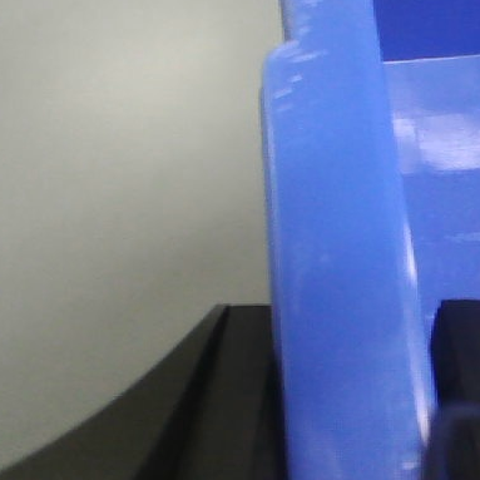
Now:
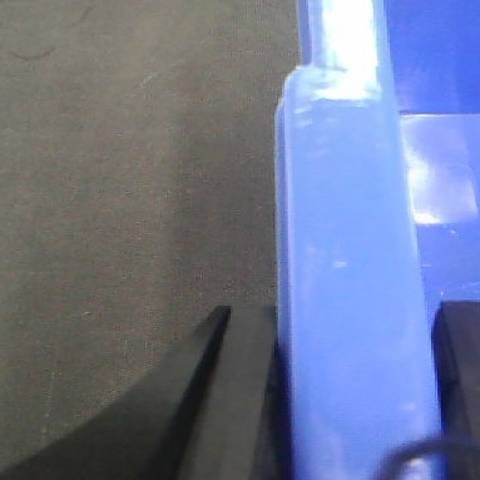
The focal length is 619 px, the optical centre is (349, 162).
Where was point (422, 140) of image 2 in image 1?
[434, 86]
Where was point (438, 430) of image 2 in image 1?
moved
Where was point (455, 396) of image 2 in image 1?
on the gripper
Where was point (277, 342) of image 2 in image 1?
on the gripper
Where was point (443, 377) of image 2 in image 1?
on the gripper
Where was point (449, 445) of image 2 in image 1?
on the gripper
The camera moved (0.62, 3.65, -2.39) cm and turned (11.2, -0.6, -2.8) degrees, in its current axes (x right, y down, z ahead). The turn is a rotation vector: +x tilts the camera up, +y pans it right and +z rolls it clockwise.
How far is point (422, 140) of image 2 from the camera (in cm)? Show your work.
Match in image 1: (434, 86)
Lens distortion: small
With the camera's turn undone = (434, 86) rotated by (-11.2, 0.6, 2.8) degrees = (441, 212)
Parallax in y = 212 − 140 = 72 px
Pixels from centre = 212 − 162 = 50 px
Depth = (focal length × move down − pixels from centre × move ahead) / parallax = (619 × 3.65 − 50 × (-2.39)) / 72 = (2259.35 − (-119.5)) / 72 = 2378.85 / 72 = 33.0 cm
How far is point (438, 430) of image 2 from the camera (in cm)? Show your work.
Match in image 1: it moved, so can't triangulate
Estimated depth ≈ 8.7 cm
